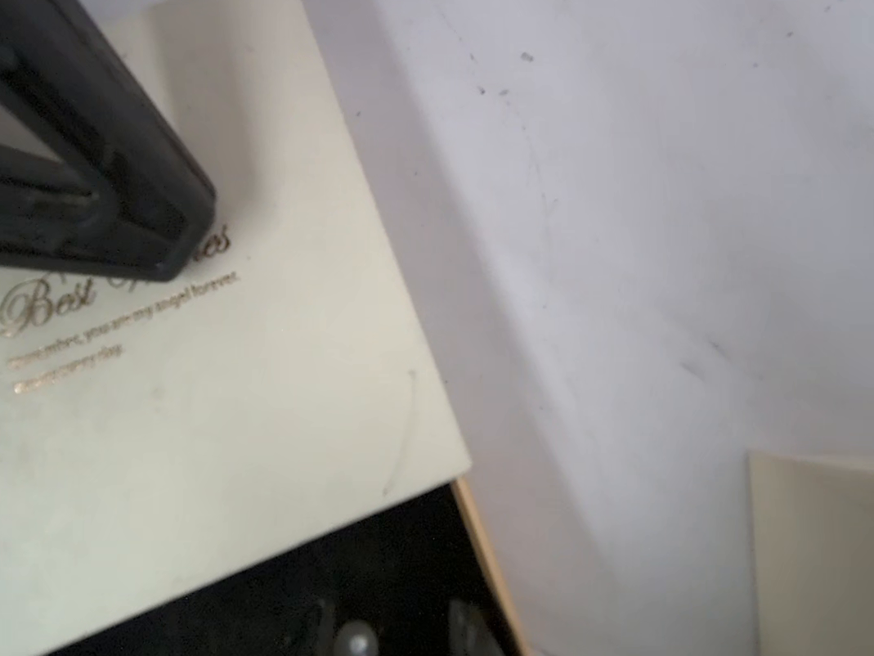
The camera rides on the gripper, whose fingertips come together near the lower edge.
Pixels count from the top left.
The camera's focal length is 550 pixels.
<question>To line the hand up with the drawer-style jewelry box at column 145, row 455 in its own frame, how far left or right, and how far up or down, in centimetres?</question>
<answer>left 4.0 cm, up 3.2 cm</answer>
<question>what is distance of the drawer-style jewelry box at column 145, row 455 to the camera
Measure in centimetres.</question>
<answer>8.9 cm</answer>
